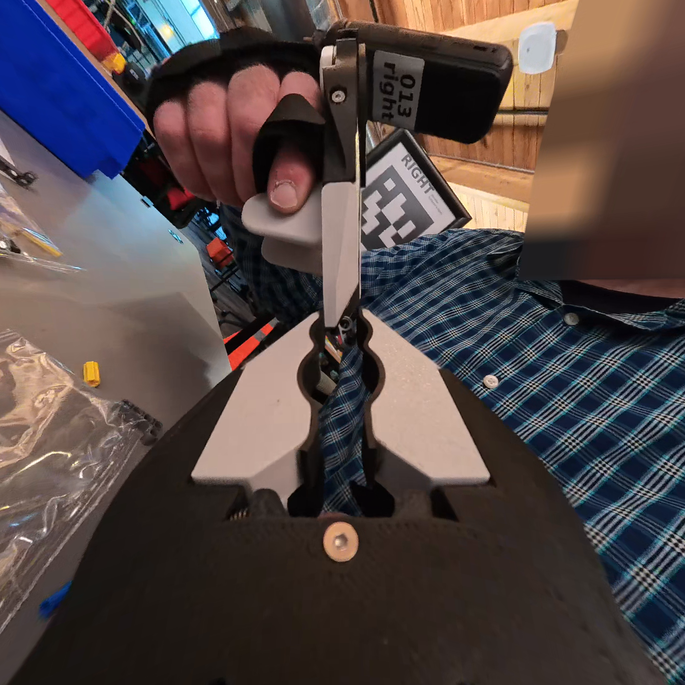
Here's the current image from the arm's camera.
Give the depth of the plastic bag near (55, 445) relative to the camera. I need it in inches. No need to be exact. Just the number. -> 5
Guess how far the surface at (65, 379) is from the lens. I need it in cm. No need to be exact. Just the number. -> 16
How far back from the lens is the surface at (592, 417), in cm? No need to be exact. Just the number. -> 19
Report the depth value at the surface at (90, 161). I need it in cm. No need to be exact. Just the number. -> 38
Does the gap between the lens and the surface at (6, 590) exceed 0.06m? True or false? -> true
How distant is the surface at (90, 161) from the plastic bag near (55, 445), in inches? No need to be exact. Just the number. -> 17
